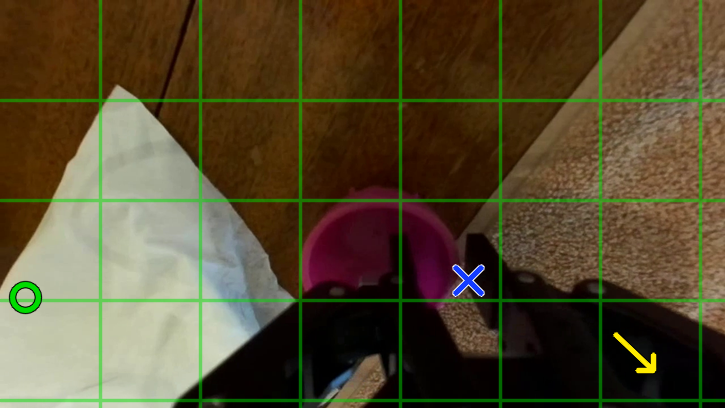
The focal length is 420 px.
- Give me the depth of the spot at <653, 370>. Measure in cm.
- Approximately 11.1 cm
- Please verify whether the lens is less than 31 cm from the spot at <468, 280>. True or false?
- True
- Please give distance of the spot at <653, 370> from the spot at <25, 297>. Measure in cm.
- Approximately 24.8 cm
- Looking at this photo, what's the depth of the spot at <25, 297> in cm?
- Approximately 19.3 cm
